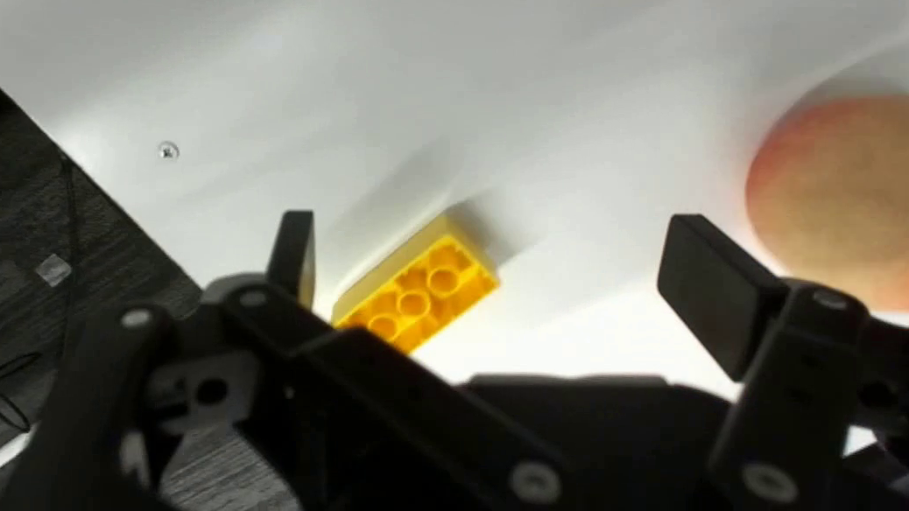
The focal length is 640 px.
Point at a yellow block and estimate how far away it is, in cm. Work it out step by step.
Pixel: (433, 277)
Edges: (384, 259), (442, 329)
Size in the image = √((442 - 384)² + (329 - 259)²) = 91 px
Real size ≈ 3.6 cm
Distance from the camera = focal length × real size / size in the image = 640 × 3.6 / 91 = 25.3 cm
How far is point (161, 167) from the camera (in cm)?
25.6
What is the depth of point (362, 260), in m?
0.27
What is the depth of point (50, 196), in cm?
114.3
